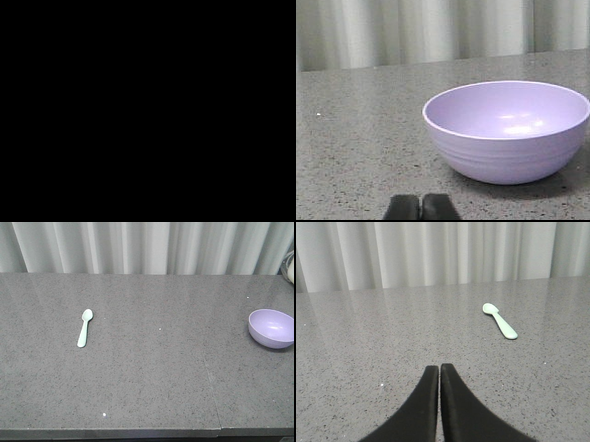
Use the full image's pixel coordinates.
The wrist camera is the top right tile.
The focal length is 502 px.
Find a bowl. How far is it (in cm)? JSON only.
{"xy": [508, 129], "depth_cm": 46.5}
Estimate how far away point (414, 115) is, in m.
0.579
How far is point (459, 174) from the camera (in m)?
0.431
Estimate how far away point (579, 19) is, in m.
0.808
